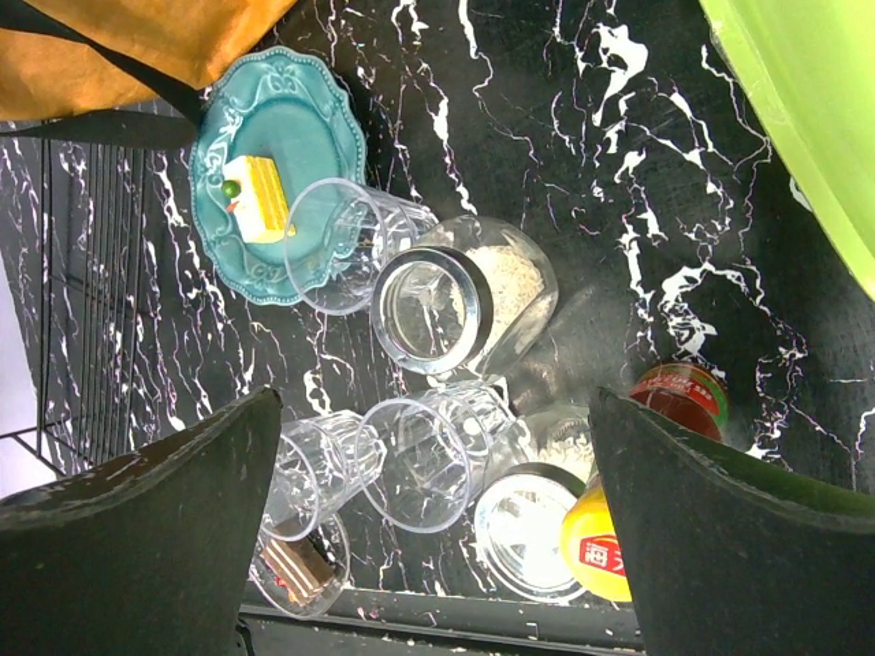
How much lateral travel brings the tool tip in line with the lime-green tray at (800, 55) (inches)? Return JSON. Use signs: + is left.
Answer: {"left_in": -7.3}
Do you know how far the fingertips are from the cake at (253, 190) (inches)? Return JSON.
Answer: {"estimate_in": 13.3}
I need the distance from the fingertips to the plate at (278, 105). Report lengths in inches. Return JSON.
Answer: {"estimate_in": 15.1}
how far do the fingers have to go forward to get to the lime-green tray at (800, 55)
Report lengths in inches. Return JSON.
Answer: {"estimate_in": 7.9}
